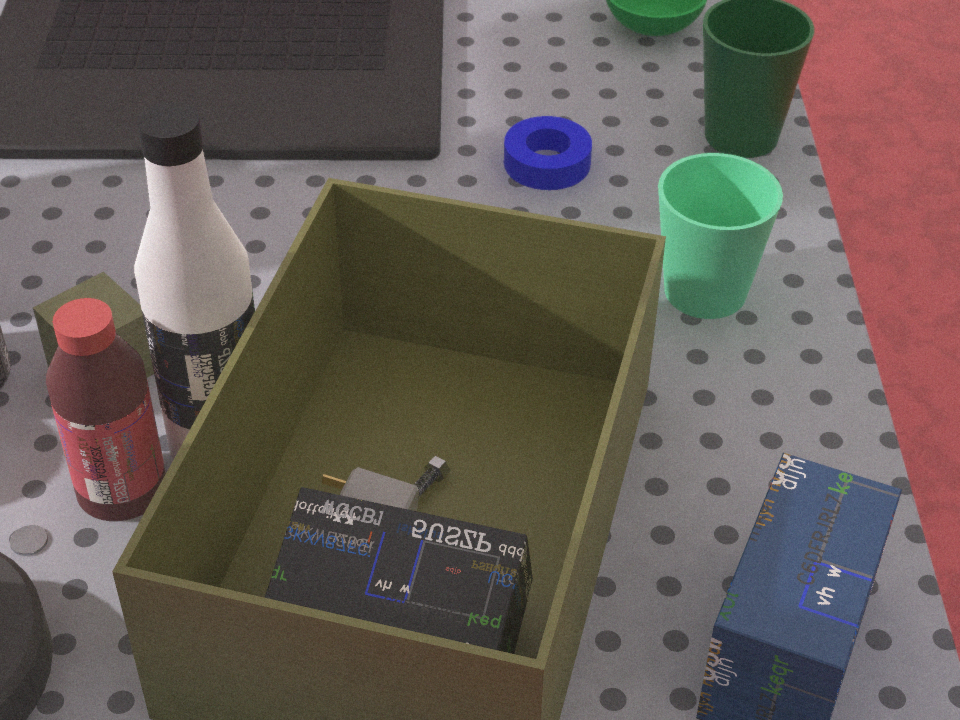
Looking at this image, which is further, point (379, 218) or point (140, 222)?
point (140, 222)

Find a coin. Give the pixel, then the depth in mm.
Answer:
(28, 540), 861 mm

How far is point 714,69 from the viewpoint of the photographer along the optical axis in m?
1.078

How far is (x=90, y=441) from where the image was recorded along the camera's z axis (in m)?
0.828

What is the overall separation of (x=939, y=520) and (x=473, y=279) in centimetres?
92.2

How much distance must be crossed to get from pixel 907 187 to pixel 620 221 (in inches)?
44.49

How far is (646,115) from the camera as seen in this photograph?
3.801 ft

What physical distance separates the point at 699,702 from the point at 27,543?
0.377 metres

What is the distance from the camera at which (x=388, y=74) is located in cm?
117.3

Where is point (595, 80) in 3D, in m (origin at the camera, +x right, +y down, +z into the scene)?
(0.089, -0.215, 1.191)

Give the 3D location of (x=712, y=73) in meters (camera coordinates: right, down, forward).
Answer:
(0.163, -0.200, 1.083)

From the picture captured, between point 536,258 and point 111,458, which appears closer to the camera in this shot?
point 111,458

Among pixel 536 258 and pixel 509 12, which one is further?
pixel 509 12

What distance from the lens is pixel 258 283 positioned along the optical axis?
1.020m

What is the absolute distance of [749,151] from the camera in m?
1.116

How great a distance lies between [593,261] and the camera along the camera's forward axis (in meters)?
0.891

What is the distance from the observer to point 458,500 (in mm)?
883

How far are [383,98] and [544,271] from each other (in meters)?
0.303
